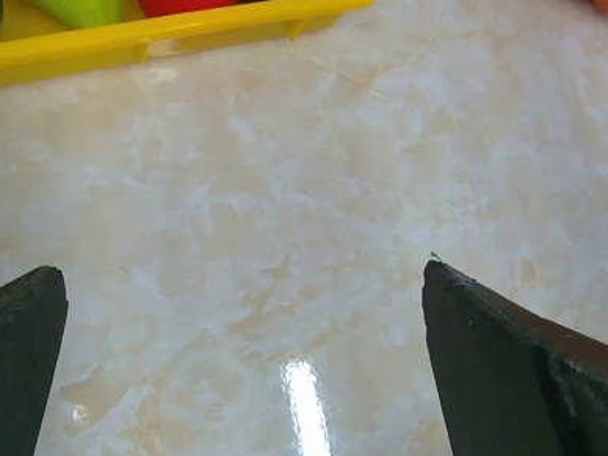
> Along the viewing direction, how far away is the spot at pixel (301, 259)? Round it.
It's roughly 44 centimeters from the lens.
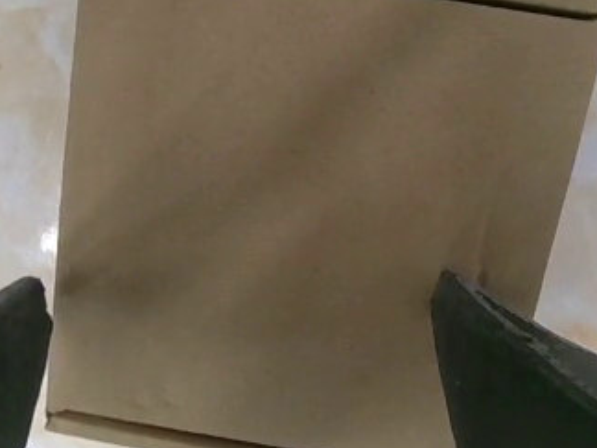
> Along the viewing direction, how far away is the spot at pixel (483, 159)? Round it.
It's roughly 14 centimeters from the lens.
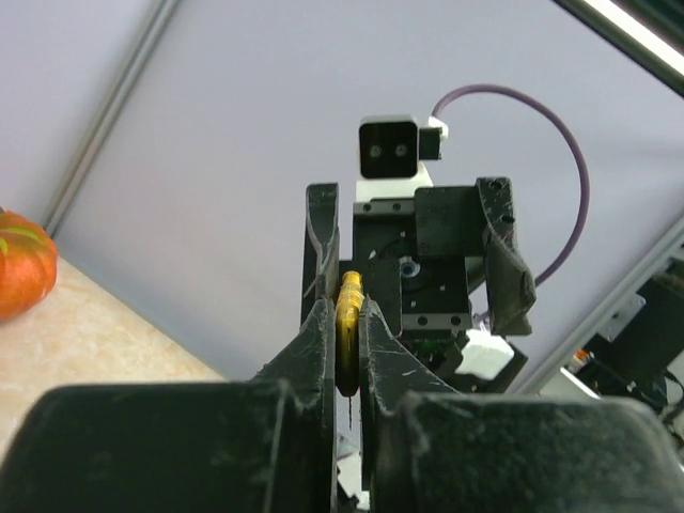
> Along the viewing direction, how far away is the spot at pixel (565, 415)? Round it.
It's roughly 3 centimeters from the lens.
